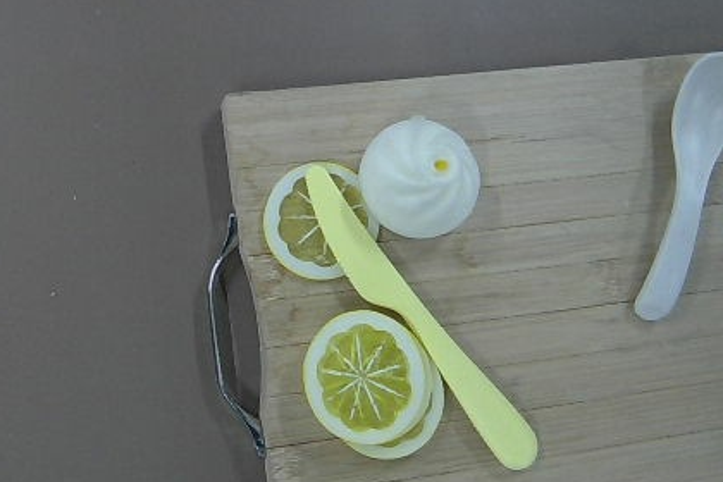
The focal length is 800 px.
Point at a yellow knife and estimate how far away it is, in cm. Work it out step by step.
Location: (377, 281)
Edges: (308, 189), (529, 466)
Size in the image = √((529 − 308)² + (466 − 189)²) = 354 px
Real size ≈ 16.8 cm
Distance = focal length × real size / size in the image = 800 × 16.8 / 354 = 38.0 cm
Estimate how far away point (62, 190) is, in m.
0.403
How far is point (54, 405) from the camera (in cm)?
37.6
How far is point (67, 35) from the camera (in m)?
0.426
